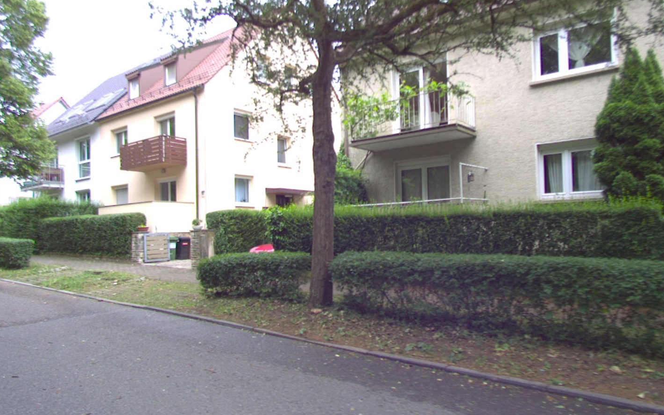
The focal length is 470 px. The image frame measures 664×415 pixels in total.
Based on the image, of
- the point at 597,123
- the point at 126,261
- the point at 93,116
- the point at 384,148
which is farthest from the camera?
the point at 93,116

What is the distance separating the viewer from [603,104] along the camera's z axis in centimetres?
1056

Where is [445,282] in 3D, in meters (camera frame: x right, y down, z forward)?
(1.42, 0.91, 5.80)

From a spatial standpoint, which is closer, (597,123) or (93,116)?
(597,123)

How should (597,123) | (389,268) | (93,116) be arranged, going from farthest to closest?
(93,116) > (597,123) > (389,268)

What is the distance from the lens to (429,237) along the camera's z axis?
10.0m

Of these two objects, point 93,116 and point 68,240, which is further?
point 93,116

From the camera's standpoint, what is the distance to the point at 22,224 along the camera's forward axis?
2365cm

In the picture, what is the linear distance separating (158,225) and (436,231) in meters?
12.7

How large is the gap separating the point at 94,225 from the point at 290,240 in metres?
10.6

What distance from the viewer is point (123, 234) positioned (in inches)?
699

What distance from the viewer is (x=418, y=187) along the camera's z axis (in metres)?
14.0

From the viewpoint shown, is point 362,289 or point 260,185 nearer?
point 362,289

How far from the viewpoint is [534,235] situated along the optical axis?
28.4ft

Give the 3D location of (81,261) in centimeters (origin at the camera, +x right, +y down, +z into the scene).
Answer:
(-999, 208, 1874)

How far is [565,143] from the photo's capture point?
11.2 m

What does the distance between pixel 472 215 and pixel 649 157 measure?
3.62 metres

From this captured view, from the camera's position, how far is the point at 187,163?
20.3 metres

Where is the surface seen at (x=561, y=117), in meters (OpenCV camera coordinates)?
(5.52, -2.10, 11.14)

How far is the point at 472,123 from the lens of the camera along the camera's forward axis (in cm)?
1239

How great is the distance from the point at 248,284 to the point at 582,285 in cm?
532

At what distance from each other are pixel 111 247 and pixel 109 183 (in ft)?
24.0

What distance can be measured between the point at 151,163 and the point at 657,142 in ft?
58.6
